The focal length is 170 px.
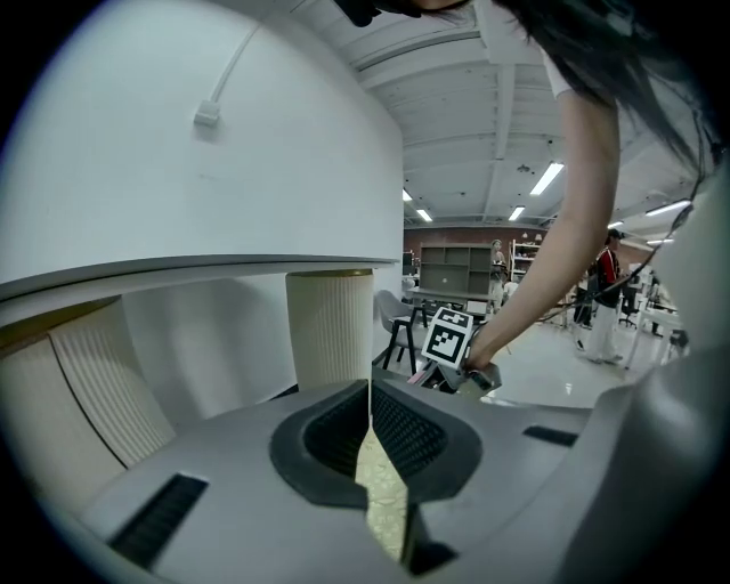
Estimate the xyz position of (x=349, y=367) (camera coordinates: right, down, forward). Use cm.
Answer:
(-5.0, 23.1, 50.4)

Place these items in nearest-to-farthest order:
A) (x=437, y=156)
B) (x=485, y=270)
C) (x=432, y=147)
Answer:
(x=485, y=270)
(x=432, y=147)
(x=437, y=156)

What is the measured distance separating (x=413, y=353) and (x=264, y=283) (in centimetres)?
105.3

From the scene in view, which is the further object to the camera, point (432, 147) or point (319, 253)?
point (432, 147)

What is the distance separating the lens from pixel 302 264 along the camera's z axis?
0.833ft

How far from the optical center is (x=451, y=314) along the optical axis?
0.290m

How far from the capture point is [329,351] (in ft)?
1.533

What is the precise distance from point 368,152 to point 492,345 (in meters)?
1.619

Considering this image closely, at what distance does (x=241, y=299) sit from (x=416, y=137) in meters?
2.856

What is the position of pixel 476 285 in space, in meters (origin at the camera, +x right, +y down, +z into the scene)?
(1.355, -0.094, 1.888)

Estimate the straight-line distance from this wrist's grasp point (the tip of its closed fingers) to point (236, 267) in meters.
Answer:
0.184

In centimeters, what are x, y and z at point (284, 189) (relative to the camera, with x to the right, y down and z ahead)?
(-38.7, -49.6, 70.1)

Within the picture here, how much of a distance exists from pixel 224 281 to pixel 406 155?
311.8cm

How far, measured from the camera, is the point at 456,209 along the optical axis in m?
4.360

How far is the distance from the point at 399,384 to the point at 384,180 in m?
1.805

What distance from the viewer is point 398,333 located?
54.21 inches

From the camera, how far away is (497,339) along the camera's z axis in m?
0.228

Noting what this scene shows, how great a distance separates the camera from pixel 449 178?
287.5 centimetres

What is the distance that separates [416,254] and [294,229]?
5161 mm

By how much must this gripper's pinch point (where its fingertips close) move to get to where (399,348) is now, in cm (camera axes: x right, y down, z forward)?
(39.5, 59.9, 183.9)

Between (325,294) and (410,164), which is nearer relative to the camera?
(325,294)

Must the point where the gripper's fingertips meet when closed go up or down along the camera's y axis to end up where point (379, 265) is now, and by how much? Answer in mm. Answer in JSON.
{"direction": "up", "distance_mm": 126}

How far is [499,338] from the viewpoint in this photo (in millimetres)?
227

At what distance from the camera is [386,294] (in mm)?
1557

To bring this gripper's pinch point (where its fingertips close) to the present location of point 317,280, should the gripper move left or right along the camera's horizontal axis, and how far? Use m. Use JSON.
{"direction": "left", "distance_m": 0.128}

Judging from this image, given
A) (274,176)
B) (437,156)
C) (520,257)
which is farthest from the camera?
(520,257)

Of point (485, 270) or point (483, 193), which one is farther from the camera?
point (483, 193)
